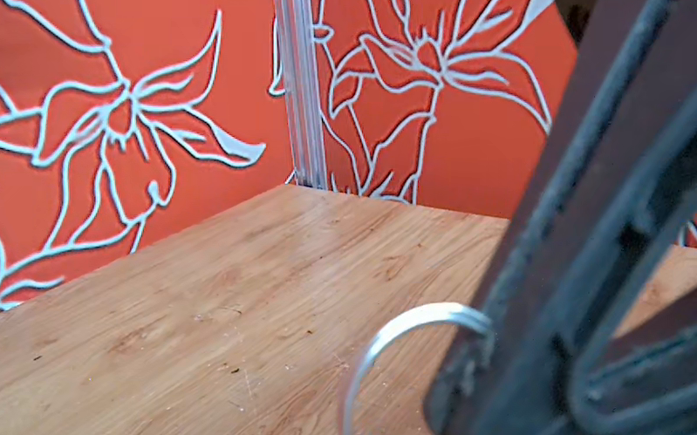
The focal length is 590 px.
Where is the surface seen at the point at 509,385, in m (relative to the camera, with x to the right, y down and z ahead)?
(0.018, 0.017, 0.062)

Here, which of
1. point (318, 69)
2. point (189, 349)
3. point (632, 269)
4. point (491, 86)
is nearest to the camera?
point (632, 269)

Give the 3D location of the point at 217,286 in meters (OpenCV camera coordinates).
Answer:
(-0.121, 0.064, 0.559)

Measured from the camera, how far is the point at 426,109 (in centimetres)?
77.0

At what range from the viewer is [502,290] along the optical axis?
0.068m

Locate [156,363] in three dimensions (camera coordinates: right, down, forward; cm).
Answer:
(-14.4, 10.7, 44.5)

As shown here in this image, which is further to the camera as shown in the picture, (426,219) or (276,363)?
(426,219)

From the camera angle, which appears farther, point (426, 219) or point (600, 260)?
point (426, 219)

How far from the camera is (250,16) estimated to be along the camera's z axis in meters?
0.795

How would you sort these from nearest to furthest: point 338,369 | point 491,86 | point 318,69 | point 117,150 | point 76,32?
point 338,369 → point 76,32 → point 117,150 → point 491,86 → point 318,69

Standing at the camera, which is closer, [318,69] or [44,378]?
[44,378]

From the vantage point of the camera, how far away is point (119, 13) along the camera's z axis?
64.9 centimetres

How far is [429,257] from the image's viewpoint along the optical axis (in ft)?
1.896

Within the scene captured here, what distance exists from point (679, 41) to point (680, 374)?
37 mm

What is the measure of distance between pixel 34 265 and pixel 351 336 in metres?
0.346

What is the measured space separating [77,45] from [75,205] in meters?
0.146

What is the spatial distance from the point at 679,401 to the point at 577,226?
0.023 meters

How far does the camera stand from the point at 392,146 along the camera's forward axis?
0.818 m

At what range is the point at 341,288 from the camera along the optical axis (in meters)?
0.532

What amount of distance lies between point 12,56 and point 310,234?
0.315 meters

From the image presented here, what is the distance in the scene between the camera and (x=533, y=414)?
0.064m

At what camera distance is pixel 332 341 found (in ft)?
1.479
